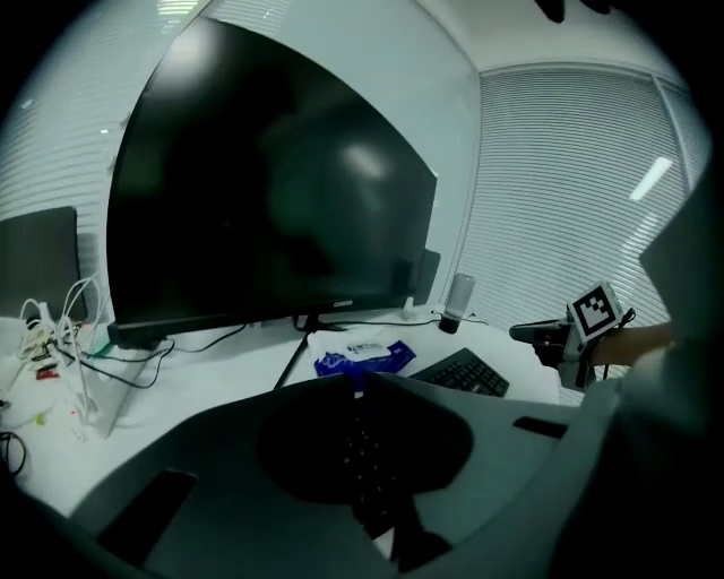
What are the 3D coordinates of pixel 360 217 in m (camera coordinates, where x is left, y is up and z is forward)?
(-0.001, 0.118, 0.267)

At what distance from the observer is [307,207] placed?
197 millimetres

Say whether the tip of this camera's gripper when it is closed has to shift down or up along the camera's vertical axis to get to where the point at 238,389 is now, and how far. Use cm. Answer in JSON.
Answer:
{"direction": "down", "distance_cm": 9.0}

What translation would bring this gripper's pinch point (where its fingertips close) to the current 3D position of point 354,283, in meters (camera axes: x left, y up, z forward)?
(0.017, 0.065, 0.193)

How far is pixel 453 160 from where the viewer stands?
617mm

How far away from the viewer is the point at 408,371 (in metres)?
0.314

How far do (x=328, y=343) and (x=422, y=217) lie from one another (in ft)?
1.285

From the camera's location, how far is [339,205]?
0.232 metres

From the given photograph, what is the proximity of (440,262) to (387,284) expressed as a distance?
553mm

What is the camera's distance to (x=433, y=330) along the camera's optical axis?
0.527 m

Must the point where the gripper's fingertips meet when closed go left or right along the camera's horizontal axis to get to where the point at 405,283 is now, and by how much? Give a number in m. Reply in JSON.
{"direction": "right", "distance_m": 0.116}

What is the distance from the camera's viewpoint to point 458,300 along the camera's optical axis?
50.5 cm

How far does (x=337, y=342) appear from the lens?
0.301 m

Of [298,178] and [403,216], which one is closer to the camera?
[298,178]

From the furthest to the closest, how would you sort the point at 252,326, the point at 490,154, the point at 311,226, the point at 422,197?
the point at 490,154
the point at 422,197
the point at 252,326
the point at 311,226

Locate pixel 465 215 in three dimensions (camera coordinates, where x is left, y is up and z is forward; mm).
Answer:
(-570, 400, 792)

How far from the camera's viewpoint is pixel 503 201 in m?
0.643

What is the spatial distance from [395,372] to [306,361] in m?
0.160

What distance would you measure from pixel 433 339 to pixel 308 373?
368 mm

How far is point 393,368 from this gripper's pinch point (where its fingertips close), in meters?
0.197

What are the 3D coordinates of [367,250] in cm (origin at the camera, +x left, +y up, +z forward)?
(-1.3, 7.1, 30.3)

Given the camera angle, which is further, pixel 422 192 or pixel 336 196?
pixel 422 192

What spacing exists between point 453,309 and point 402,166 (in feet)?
1.454

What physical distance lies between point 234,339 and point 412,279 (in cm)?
45.9

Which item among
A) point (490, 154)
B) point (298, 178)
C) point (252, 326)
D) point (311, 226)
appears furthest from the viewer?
point (490, 154)

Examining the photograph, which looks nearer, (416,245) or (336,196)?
(336,196)

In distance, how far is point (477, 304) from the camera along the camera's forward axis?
2.549 feet
